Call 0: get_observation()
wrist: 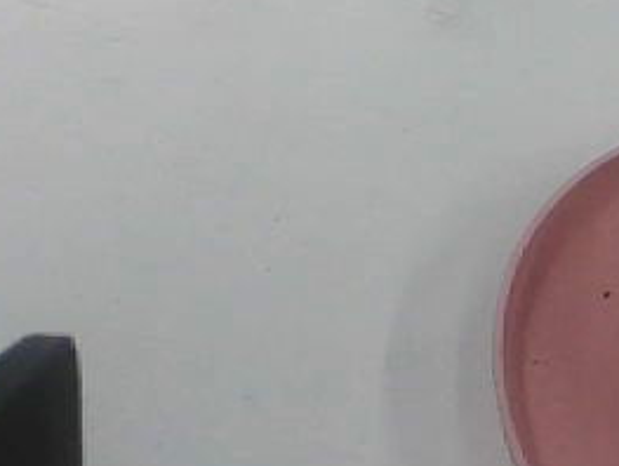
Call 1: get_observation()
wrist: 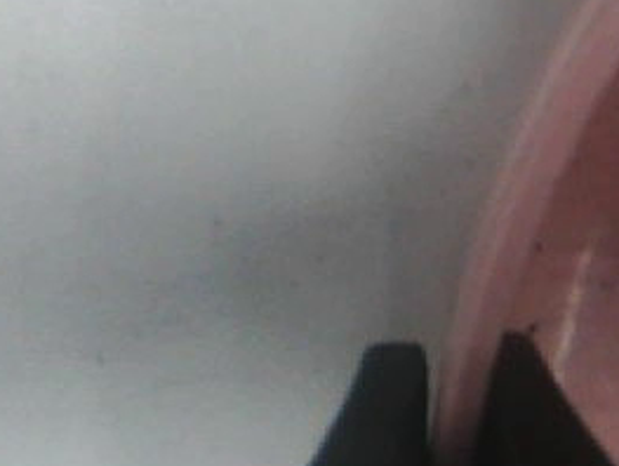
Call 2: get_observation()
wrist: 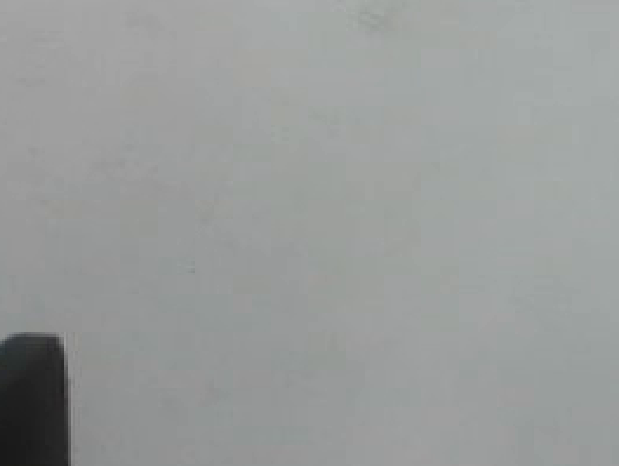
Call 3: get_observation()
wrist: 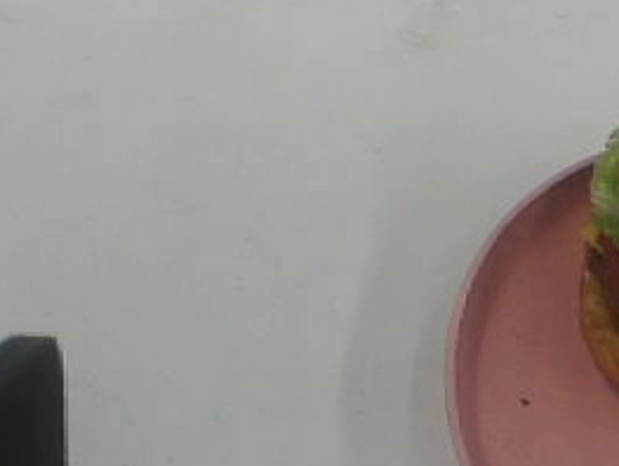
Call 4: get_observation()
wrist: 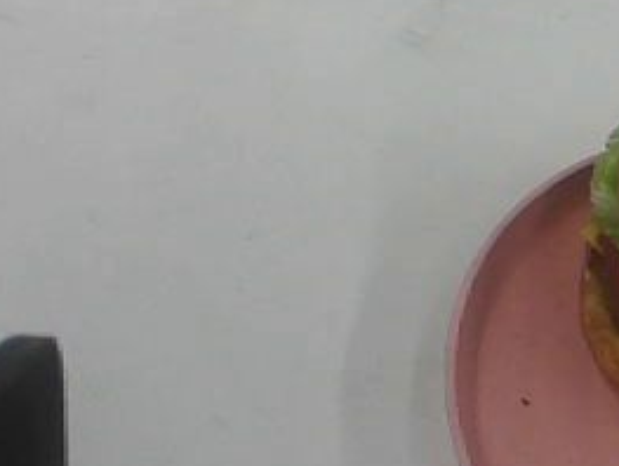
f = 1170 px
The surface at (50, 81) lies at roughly 49.2 centimetres from the camera.
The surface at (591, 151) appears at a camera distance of 45.3 centimetres.
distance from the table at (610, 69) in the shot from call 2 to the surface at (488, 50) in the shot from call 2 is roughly 5.1 centimetres
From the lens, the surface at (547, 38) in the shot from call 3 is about 49.1 centimetres away.
